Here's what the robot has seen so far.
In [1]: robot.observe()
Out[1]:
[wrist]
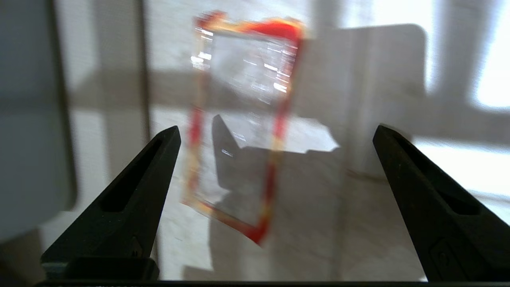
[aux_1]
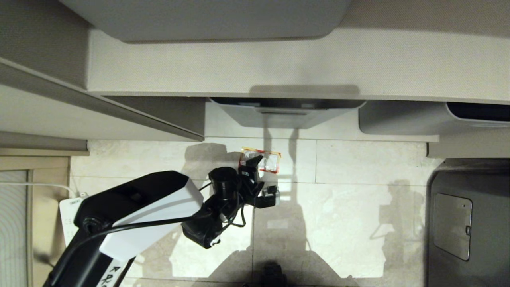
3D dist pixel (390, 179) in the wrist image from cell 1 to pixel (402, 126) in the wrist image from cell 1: 3 cm
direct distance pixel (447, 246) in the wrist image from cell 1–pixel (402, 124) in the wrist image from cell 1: 6 cm
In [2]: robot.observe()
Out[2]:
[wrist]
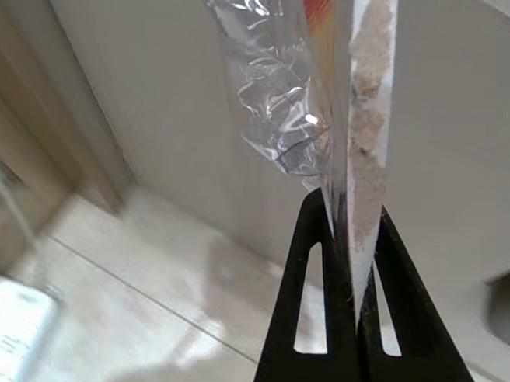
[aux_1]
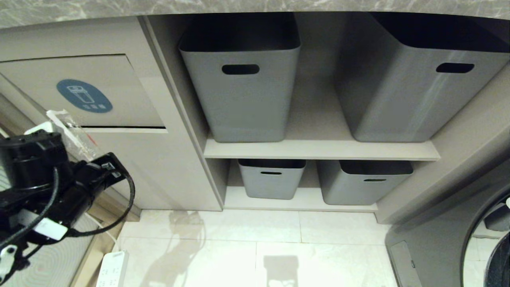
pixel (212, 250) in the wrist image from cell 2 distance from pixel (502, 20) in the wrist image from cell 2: 55 cm
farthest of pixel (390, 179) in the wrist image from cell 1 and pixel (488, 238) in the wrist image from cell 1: pixel (390, 179) in the wrist image from cell 1
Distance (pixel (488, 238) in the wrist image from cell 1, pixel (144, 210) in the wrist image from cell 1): 10 cm
